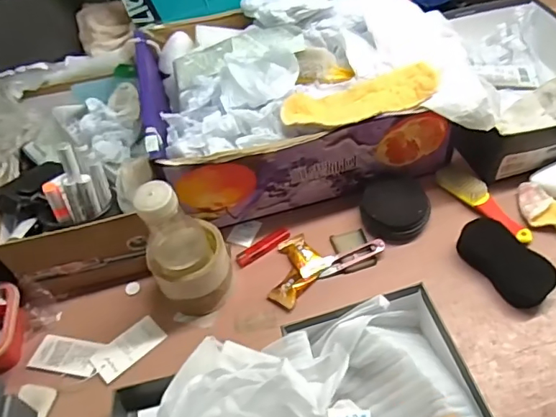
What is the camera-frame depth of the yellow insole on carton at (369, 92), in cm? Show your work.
Opposite edges: (280, 118), (439, 78)
Physical size across the view ≈ 20.4 cm
Size in pixels = √((439 - 280)² + (118 - 78)²) = 164 px
Focal length ≈ 510 px
Depth = focal length × physical size / size in pixels = 510 × 20.4 / 164 = 63.4 cm
